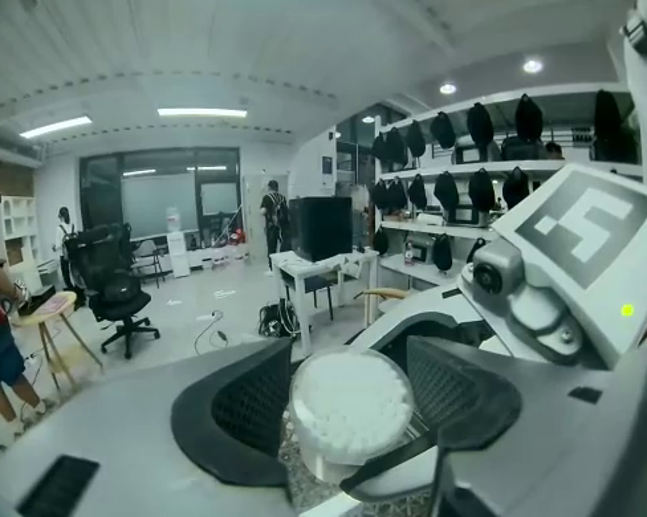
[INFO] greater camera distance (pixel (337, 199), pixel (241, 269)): pixel (241, 269)
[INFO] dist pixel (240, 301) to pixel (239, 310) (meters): 0.24
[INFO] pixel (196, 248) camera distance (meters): 3.94
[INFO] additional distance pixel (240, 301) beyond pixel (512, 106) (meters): 1.83
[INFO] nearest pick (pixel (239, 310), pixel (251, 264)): pixel (239, 310)
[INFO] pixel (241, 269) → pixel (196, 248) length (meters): 1.22
